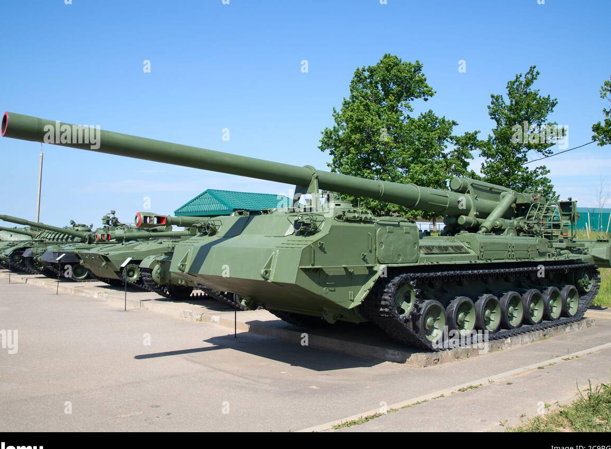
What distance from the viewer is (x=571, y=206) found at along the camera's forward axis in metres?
13.1

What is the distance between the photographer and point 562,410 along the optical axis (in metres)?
5.70

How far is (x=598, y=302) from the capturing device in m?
16.3

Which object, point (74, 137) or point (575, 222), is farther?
point (575, 222)

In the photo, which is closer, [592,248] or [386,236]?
[386,236]

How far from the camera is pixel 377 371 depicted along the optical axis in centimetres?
831

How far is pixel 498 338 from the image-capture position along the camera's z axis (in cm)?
1000

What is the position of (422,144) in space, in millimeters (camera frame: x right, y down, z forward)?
(5228, -3563, 24462)

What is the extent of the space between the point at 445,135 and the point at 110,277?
16712 millimetres

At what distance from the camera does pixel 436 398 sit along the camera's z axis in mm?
6453

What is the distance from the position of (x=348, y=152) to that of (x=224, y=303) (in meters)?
11.7

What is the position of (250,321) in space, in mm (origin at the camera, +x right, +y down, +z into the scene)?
(-1232, 2193, 12345)

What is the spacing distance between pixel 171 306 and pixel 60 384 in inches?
296

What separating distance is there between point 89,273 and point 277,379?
20.2 m

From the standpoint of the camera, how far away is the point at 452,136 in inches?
1077

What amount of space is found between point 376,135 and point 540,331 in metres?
14.5

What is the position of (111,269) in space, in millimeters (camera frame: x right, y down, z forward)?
(-6719, 1566, 18972)

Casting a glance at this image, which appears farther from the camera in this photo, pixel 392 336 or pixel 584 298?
pixel 584 298

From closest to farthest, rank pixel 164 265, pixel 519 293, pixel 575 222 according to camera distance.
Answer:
pixel 519 293 < pixel 575 222 < pixel 164 265

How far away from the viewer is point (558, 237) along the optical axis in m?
12.7

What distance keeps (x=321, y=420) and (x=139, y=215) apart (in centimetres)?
981

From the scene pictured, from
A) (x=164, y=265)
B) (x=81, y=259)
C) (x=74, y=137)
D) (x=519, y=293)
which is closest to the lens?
(x=74, y=137)
